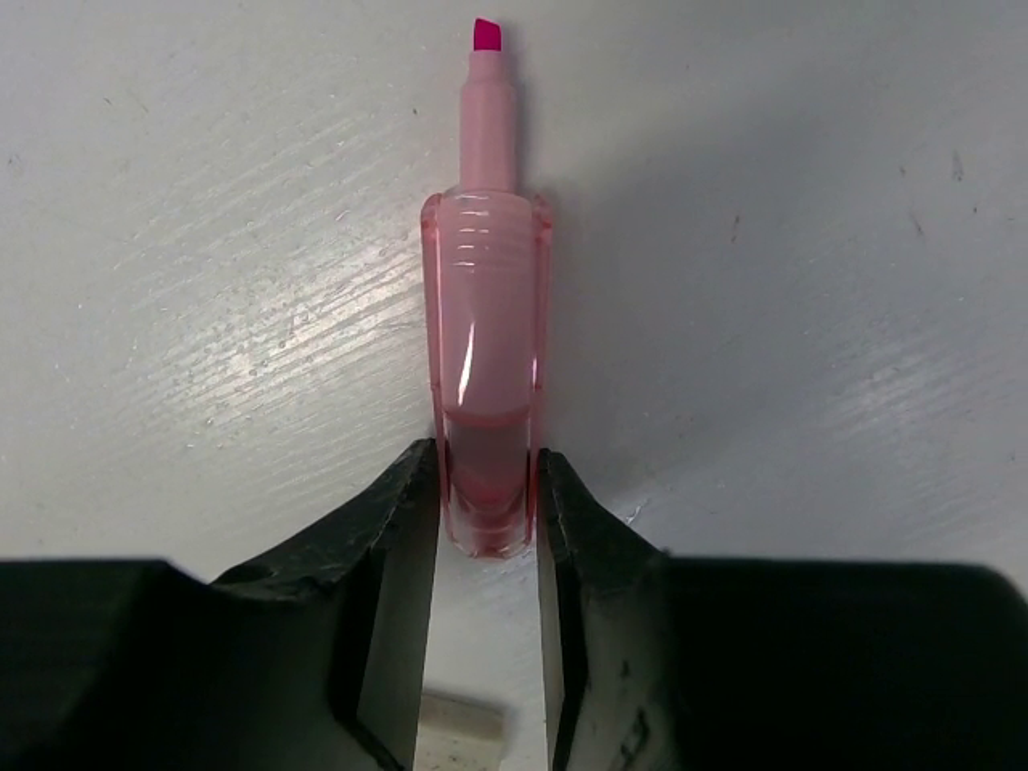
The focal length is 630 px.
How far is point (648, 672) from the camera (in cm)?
4.1
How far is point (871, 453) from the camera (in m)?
0.147
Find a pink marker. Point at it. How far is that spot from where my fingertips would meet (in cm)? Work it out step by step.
Where the fingertips would meet: pixel (488, 462), depth ~ 14.9 cm
Pink marker: pixel (484, 233), depth ~ 12.7 cm
Forward = object depth - fingertip depth = 12.7 - 14.9 = -2.2 cm
Right of the fingertips ~ 0.0 cm
Down from the fingertips ~ -4.8 cm
Straight-line distance = sqrt(forward**2 + right**2 + down**2) = sqrt((-2.2)**2 + 0.0**2 + (-4.8)**2) = 5.3 cm
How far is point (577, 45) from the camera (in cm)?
12.5
